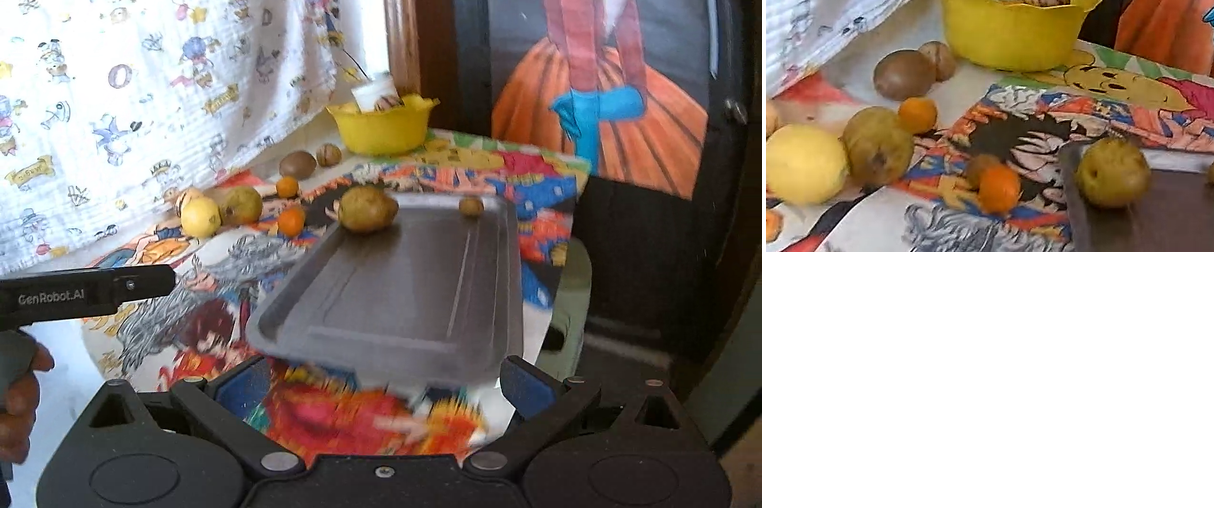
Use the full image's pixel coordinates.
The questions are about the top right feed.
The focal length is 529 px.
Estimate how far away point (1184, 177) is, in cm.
44.9
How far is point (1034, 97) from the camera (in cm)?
56.7
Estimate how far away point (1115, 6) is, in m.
0.944
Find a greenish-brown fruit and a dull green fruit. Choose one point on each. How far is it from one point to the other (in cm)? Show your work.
Greenish-brown fruit: pixel (1113, 175), depth ~ 35.9 cm
Dull green fruit: pixel (879, 145), depth ~ 33.7 cm
Gap in the image plane ~ 15.7 cm
Depth gap = 35.9 - 33.7 = 2.2 cm
Total distance = sqrt(gap in the image plane**2 + depth gap**2) = sqrt(15.7**2 + 2.2**2) = 15.9 cm
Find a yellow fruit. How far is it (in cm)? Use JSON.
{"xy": [804, 165], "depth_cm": 31.3}
